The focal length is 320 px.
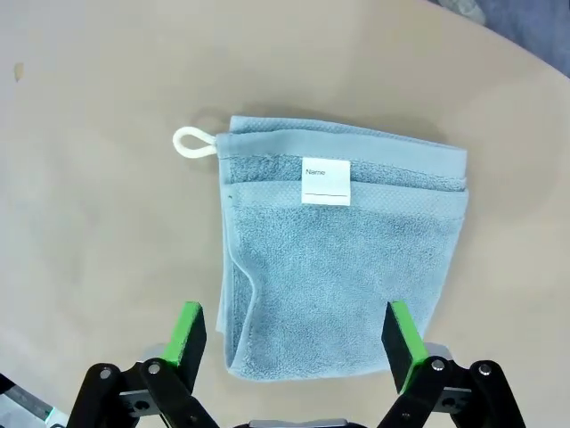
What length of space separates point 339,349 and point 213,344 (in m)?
0.118

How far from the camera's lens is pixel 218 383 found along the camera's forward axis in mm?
296

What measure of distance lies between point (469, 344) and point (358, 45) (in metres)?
0.281

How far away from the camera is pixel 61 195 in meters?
0.243

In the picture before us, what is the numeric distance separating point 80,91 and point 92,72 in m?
0.019

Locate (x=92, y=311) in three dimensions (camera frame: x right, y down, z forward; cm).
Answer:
(-19.8, 9.4, 28.2)

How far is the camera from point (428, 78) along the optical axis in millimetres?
196

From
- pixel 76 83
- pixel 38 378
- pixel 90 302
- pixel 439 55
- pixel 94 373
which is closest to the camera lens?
pixel 94 373

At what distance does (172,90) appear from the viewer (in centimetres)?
21.0

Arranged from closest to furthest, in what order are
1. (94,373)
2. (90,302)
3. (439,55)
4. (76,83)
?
(94,373)
(439,55)
(76,83)
(90,302)

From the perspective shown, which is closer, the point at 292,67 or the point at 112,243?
the point at 292,67

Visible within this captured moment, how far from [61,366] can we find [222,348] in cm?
25.2

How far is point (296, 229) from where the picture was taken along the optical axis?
8.28 inches

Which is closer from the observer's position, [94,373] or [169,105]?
[94,373]

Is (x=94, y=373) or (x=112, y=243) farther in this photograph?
(x=112, y=243)

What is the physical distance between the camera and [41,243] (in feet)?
0.861

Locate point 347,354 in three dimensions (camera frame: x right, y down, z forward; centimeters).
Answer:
(4.9, 10.6, 23.8)

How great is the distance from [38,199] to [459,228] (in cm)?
36.5

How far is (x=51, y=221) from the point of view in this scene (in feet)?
0.829

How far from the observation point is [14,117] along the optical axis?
0.728ft

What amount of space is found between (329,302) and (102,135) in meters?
0.218

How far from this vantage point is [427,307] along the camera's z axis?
0.234m

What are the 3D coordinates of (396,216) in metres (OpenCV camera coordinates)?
(0.074, -0.002, 0.207)
